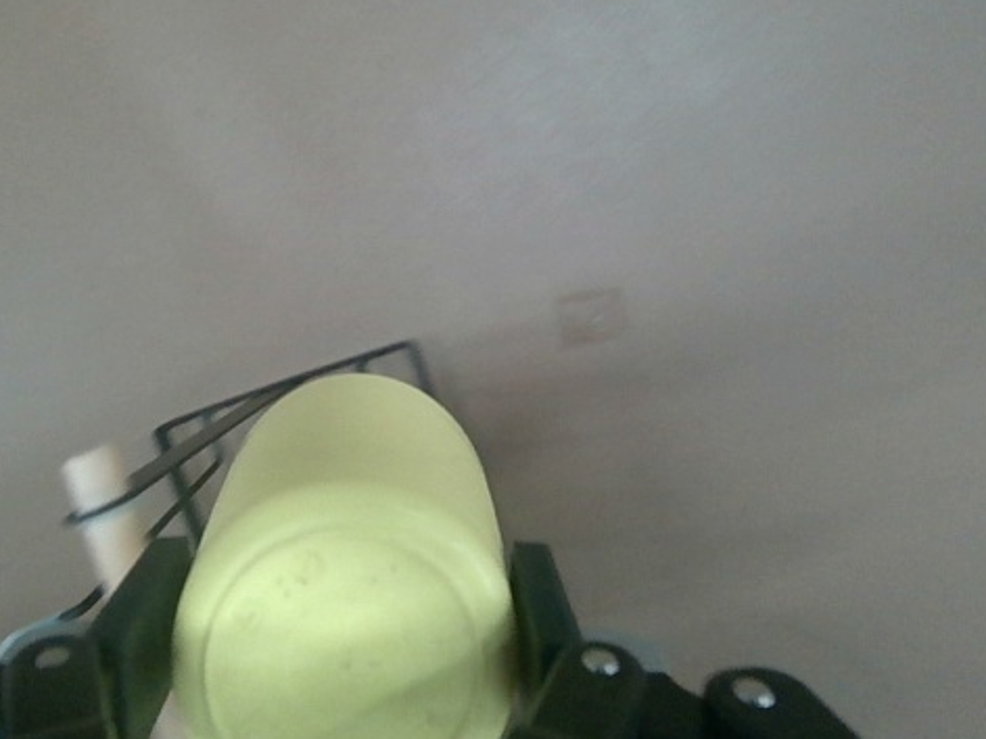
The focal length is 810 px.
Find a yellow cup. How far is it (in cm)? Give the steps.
Position in the image: (345, 621)
Endpoints: (189, 579), (504, 579)
Span in the image = 504 - 189 = 315 px
Actual span ≈ 5.1 cm
Depth = focal length × actual span / span in the image = 810 × 5.1 / 315 = 13.1 cm
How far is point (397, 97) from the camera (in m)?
0.36
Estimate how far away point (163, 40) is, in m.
0.38
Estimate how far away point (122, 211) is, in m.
0.39
